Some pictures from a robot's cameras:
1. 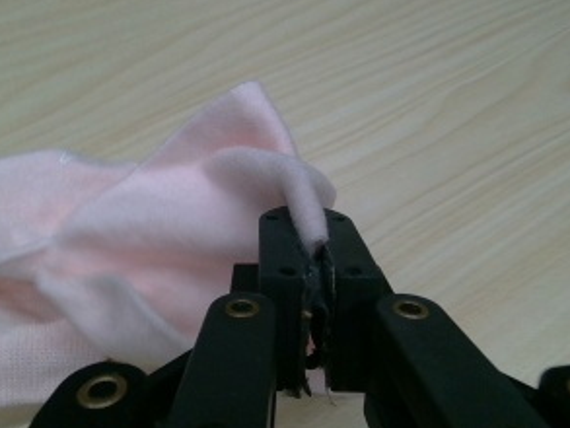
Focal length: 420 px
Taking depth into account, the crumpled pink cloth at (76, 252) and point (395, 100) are 16 centimeters apart.
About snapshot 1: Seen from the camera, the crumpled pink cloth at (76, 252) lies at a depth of 13 centimeters.
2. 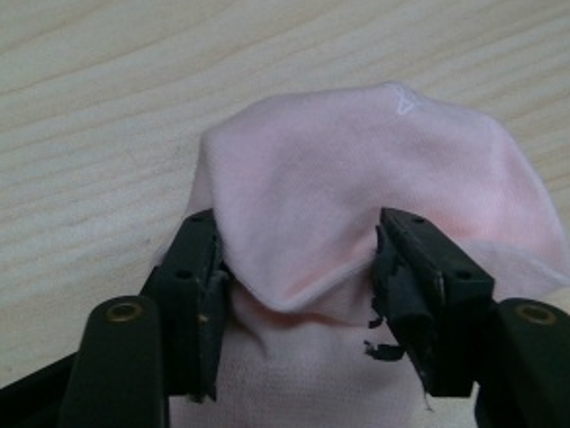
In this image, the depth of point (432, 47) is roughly 14 centimeters.
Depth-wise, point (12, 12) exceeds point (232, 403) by 4 centimeters.
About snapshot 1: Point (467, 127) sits 20 centimeters from the camera.
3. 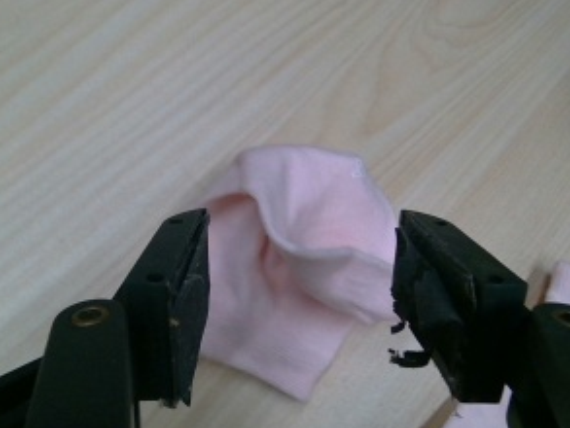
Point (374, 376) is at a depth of 16 centimeters.
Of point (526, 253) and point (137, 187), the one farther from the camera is point (526, 253).
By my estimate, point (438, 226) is 9 centimeters from the camera.
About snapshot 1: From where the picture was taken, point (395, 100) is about 21 centimeters away.
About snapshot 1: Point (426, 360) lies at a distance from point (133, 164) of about 14 centimeters.
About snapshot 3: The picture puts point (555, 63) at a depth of 24 centimeters.
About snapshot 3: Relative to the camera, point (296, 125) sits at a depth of 19 centimeters.
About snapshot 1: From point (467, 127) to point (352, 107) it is 5 centimeters.
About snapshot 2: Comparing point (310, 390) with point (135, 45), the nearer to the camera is point (310, 390).
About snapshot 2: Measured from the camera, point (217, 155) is 10 centimeters away.
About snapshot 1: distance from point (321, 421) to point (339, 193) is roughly 9 centimeters
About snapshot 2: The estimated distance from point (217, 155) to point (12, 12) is 9 centimeters.
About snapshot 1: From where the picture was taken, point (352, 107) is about 20 centimeters away.
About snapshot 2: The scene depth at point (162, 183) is 12 centimeters.
